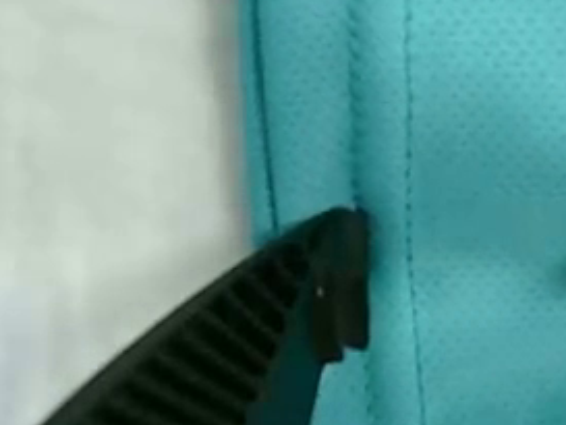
**Question:** Estimate how far from the lens the spot at (115, 181) is. I need it in millimetres.
**Answer:** 130

**Question:** The spot at (417, 23) or the spot at (531, 386), which one's closer?
**Answer:** spot at (417, 23)

**Question:** Tell me the distance from the camera to the spot at (324, 148). I need it in millimetres.
**Answer:** 118

**Question:** what is distance of the spot at (560, 127) to the camera
I need it in millimetres.
**Answer:** 112

**Question:** What distance separates the spot at (144, 42) from the camera in millimetres?
**Answer:** 122

